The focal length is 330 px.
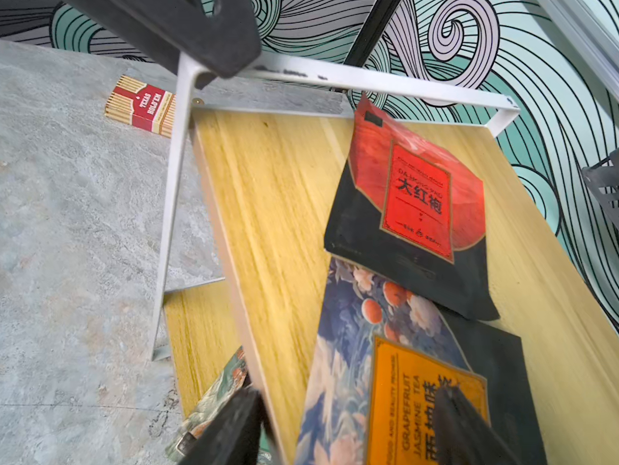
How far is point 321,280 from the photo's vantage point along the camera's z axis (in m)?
0.114

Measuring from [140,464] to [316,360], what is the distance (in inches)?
13.28

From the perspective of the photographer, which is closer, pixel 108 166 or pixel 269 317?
pixel 269 317

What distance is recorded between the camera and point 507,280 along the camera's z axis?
15.4cm

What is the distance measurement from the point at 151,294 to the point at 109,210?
4.47 inches

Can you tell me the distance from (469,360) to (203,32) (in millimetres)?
135

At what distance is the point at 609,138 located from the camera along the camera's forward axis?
0.362 metres

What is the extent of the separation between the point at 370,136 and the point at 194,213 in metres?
0.365

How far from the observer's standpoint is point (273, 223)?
0.116 metres

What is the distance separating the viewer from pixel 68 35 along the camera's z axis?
522mm

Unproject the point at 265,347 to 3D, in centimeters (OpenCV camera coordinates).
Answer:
(-1.2, 3.0, 9.7)

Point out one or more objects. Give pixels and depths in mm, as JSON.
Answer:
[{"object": "red tea bag", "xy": [416, 201], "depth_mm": 146}, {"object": "orange-labelled tea bag", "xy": [416, 416], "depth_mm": 101}]

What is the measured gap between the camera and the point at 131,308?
394 millimetres

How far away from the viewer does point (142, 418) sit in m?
0.357

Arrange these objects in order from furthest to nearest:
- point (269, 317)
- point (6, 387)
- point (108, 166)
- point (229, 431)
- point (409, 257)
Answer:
point (108, 166) → point (6, 387) → point (409, 257) → point (269, 317) → point (229, 431)

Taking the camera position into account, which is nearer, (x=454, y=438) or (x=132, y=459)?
(x=454, y=438)

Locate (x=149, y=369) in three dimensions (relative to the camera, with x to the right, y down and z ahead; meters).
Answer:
(-0.167, 0.134, 0.376)

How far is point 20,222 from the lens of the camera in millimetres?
391
